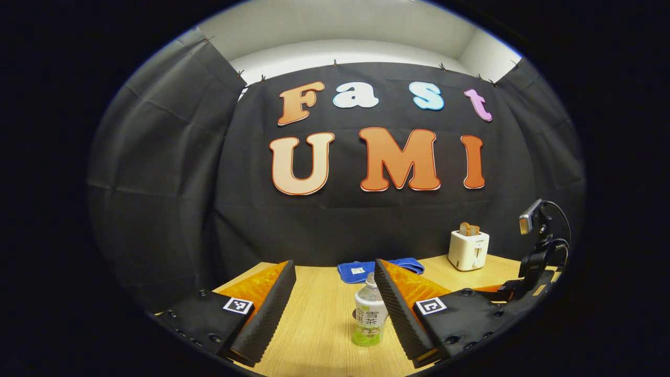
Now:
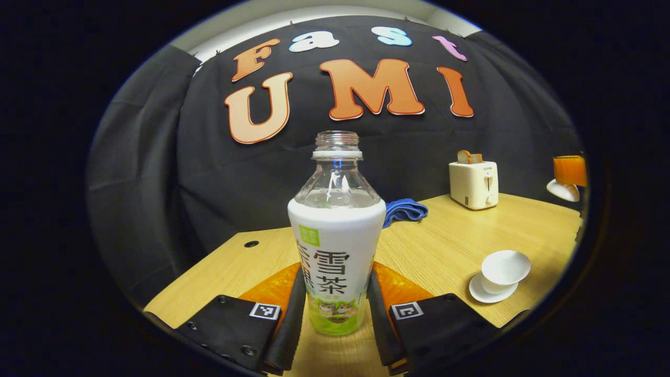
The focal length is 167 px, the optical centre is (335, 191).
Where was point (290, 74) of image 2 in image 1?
[332, 135]
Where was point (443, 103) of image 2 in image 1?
[458, 176]
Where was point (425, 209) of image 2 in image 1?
[422, 269]
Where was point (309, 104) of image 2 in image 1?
[345, 171]
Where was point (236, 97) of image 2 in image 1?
[281, 145]
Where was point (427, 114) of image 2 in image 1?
[441, 189]
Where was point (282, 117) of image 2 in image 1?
[321, 179]
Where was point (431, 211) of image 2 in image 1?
[426, 270]
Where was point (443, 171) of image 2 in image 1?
[446, 236]
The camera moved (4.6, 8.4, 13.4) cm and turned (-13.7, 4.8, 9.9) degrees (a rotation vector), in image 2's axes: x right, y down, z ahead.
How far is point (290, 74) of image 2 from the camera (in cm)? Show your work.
Same point in image 1: (332, 135)
Lens distortion: too large to triangulate
Depth by eye ≈ 46.8 cm
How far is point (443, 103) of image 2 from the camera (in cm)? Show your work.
Same point in image 1: (458, 176)
Lens distortion: too large to triangulate
Depth by eye ≈ 48.2 cm
